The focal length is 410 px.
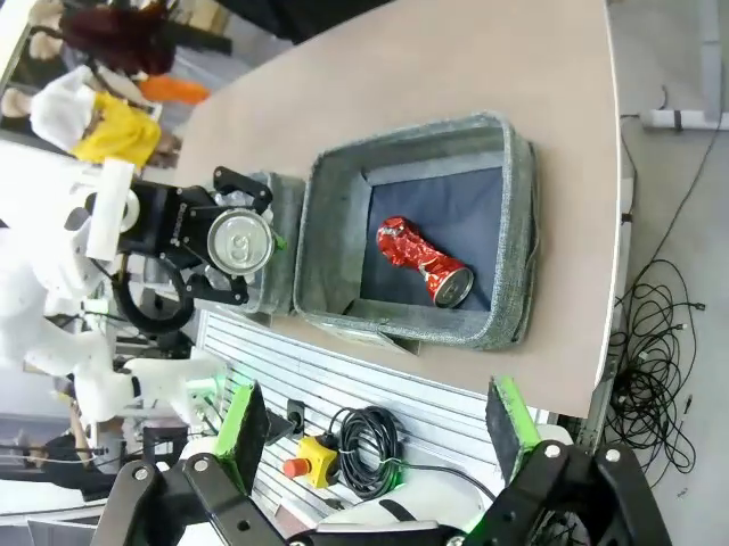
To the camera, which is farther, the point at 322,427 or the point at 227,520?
the point at 322,427

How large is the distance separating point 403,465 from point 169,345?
90.17 inches

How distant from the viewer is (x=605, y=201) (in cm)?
35.7

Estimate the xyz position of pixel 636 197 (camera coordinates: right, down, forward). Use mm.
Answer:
(819, -253, 1050)

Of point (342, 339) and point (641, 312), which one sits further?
point (641, 312)

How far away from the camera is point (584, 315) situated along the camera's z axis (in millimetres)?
362

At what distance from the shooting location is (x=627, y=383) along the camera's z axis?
96.0cm

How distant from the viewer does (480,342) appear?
14.61 inches

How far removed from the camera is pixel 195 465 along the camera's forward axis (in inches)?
3.83

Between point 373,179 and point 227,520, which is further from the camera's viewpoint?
point 373,179

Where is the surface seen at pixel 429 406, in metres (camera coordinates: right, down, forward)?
(0.102, 0.199, 0.630)

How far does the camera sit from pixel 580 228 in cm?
37.4

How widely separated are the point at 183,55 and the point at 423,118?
1841mm

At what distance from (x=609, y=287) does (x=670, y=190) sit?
95.8 centimetres

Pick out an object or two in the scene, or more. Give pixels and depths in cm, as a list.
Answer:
- red can [422, 259]: 44.6 cm
- basket [515, 228]: 35.3 cm
- held dark can [240, 241]: 34.3 cm

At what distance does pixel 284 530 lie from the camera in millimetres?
727

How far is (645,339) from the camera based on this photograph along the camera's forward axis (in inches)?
38.45

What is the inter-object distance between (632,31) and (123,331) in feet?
9.500
